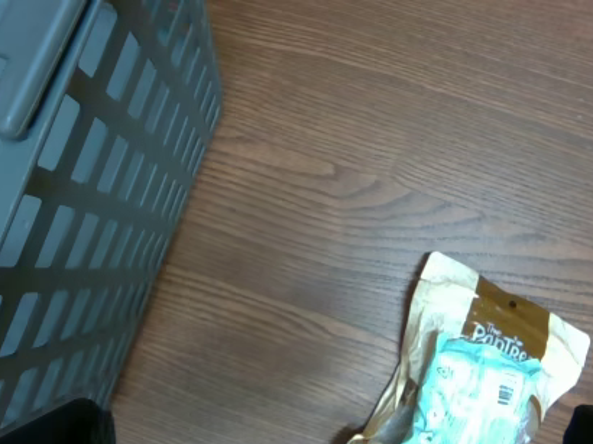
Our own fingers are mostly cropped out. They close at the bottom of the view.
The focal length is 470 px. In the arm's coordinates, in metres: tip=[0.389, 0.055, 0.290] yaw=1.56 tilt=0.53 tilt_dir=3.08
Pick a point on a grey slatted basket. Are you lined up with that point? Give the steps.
Grey slatted basket: pixel (104, 167)
Spot straight below the gripper: (317, 328)
Offset right in the picture ≈ -0.099 m
Offset up in the picture ≈ 0.085 m
Picture right, in the arm's axes = (cos(yaw), sin(yaw)) = (cos(1.56), sin(1.56)) = (0.011, 1.000)
Picture up, in the arm's axes = (-sin(yaw), cos(yaw)) = (-1.000, 0.011)
Move = offset right × picture right + offset up × picture up = -0.099 × (0.011, 1.000) + 0.085 × (-1.000, 0.011) = (-0.086, -0.098) m
Goal = tip + move = (0.389, 0.055) + (-0.086, -0.098) = (0.303, -0.043) m
Distance to move = √((-0.086)² + (-0.098)²) = 0.130 m
Lined up (within 0.02 m)? 0.130 ≥ 0.02, so no
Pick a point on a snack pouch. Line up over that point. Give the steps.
Snack pouch: pixel (493, 353)
Spot straight below the gripper: (317, 328)
Offset right in the picture ≈ 0.131 m
Offset up in the picture ≈ -0.015 m
Picture right, in the arm's axes = (cos(yaw), sin(yaw)) = (cos(1.56), sin(1.56)) = (0.011, 1.000)
Picture up, in the arm's axes = (-sin(yaw), cos(yaw)) = (-1.000, 0.011)
Move = offset right × picture right + offset up × picture up = 0.131 × (0.011, 1.000) + (-0.015) × (-1.000, 0.011) = (0.016, 0.131) m
Goal = tip + move = (0.389, 0.055) + (0.016, 0.131) = (0.405, 0.186) m
Distance to move = √(0.016² + 0.131²) = 0.132 m
Lined up to begin with (within 0.02 m)? 0.132 ≥ 0.02, so no
